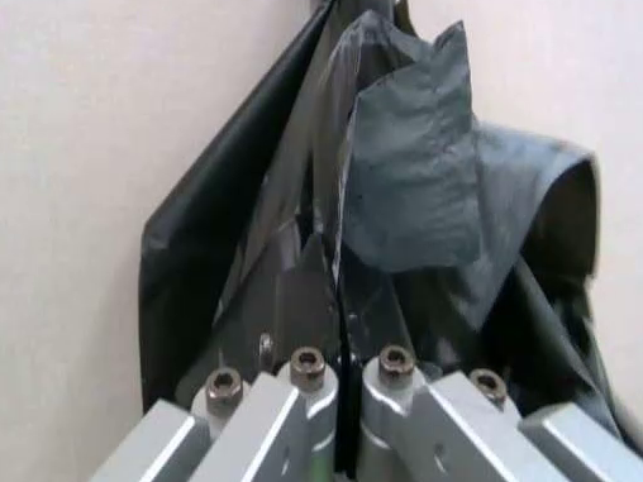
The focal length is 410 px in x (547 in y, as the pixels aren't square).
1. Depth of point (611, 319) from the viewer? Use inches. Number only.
22.0
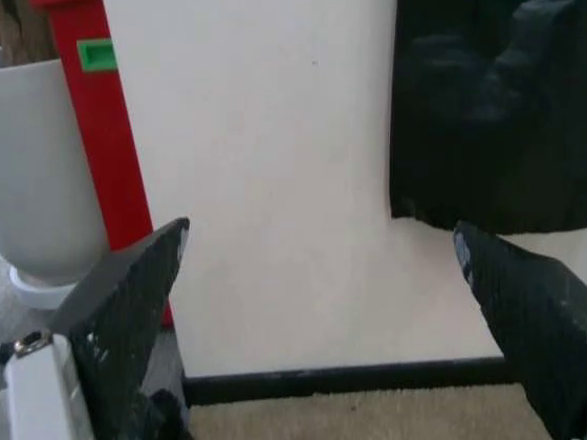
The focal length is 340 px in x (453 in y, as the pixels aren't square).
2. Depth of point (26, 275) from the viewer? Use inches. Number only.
32.7
